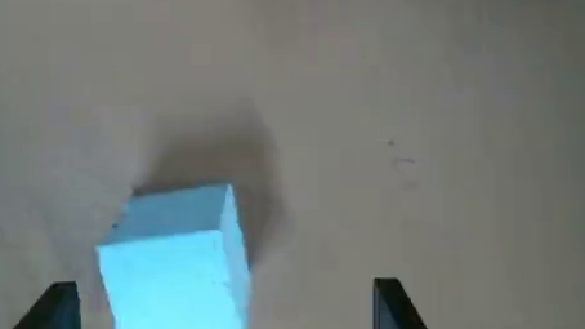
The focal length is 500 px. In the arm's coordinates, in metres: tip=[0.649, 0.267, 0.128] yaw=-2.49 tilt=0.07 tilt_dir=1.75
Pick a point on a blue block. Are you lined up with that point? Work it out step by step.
Blue block: pixel (174, 259)
Going straight down, the gripper lands at: (250, 168)
Error right in the picture ≈ -0.032 m
Error up in the picture ≈ -0.027 m
Picture right, in the arm's axes = (cos(yaw), sin(yaw)) = (cos(-2.49), sin(-2.49)) = (-0.795, -0.606)
Picture up, in the arm's axes = (-sin(yaw), cos(yaw)) = (0.606, -0.795)
Move = error right · picture right + error up · picture up = -0.032 · (-0.795, -0.606) + (-0.027) · (0.606, -0.795) = (0.009, 0.041) m
New position = tip + move = (0.649, 0.267) + (0.009, 0.041) = (0.658, 0.308) m
Length of the move = √(0.009² + 0.041²) = 0.042 m
Lined up (within 0.02 m)? 0.042 ≥ 0.02, so no
